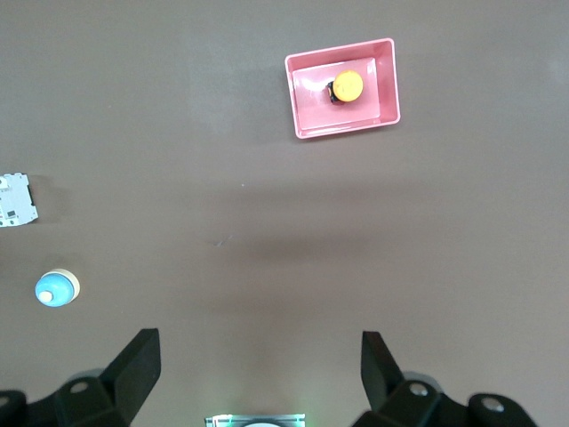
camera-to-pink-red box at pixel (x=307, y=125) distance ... 539 mm
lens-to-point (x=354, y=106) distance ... 531 mm
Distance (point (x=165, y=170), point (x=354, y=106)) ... 317 mm
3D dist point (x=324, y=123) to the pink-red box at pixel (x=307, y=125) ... 27 mm
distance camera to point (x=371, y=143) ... 547 mm
